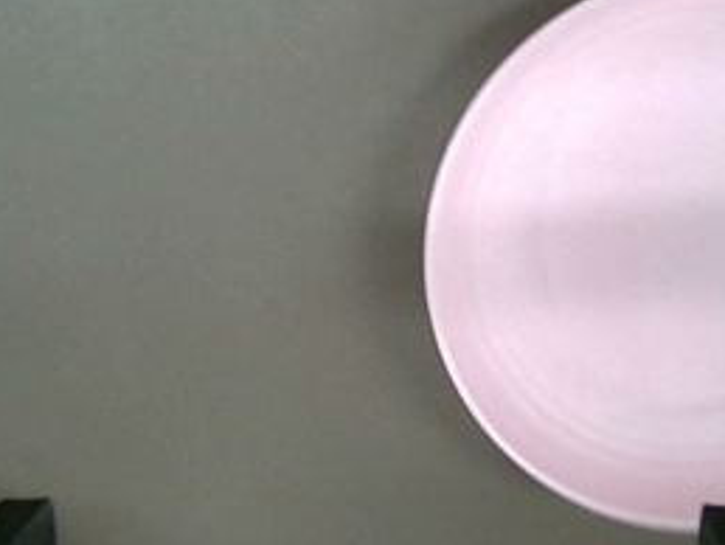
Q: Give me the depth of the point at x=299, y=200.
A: Approximately 15.6 inches.
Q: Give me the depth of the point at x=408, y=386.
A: Approximately 16.3 inches.
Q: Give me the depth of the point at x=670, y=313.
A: Approximately 15.5 inches.
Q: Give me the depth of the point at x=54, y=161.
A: Approximately 15.7 inches.
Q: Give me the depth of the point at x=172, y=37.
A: Approximately 15.1 inches.
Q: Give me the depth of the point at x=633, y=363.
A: Approximately 15.7 inches.
